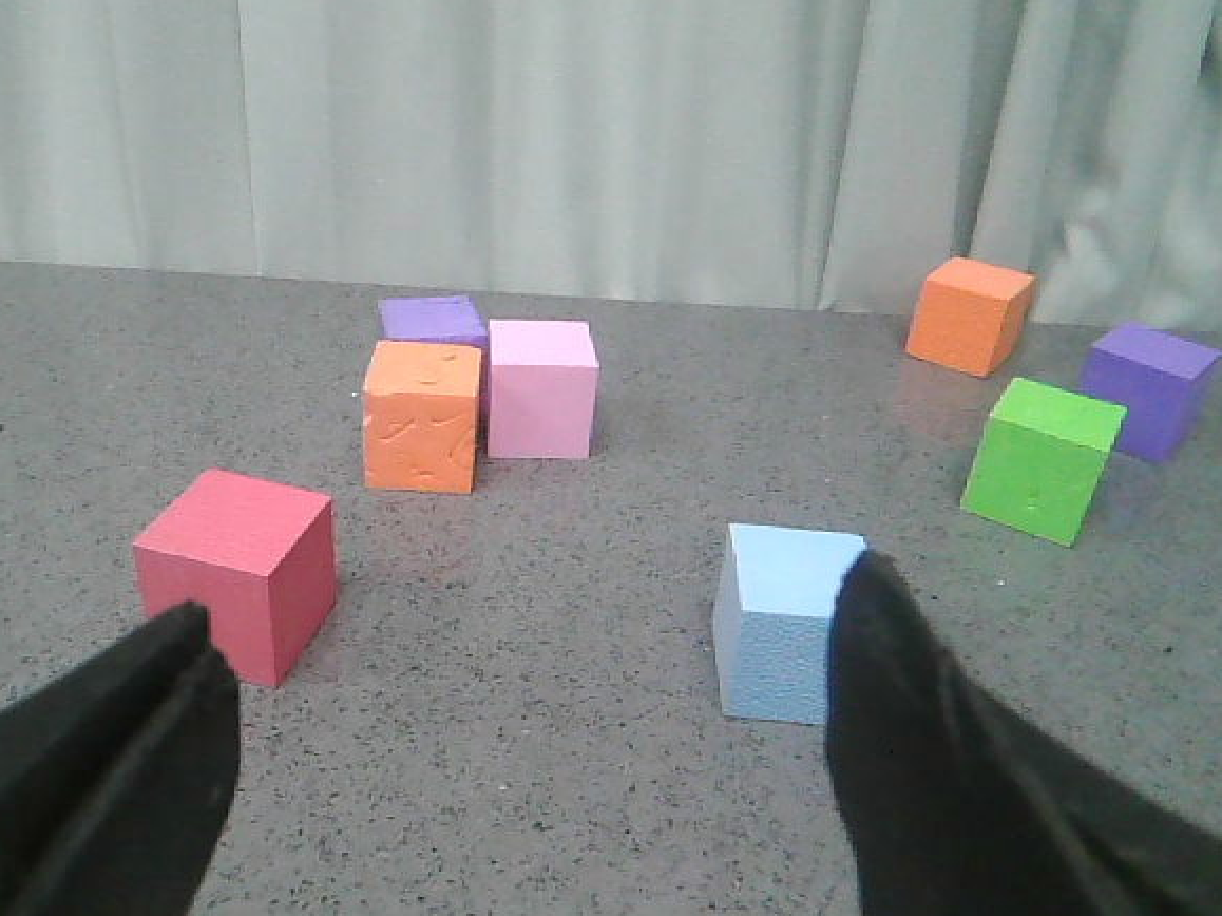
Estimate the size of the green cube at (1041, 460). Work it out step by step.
Actual size ≈ 8.1 cm
Edge pixels: (1019, 529), (1065, 391)
Apparent size = sqrt((1065 - 1019)^2 + (529 - 391)^2) = 145 px
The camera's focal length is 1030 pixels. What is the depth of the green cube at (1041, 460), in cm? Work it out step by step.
Depth = focal length * actual size / apparent size = 1030 * 8.1 / 145 = 57.5 cm
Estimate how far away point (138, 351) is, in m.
0.694
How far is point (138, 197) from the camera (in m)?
0.781
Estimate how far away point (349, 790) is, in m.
0.394
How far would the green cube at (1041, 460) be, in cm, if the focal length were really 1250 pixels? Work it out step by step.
Depth = focal length * actual size / apparent size = 1250 * 8.1 / 145 = 69.8 cm
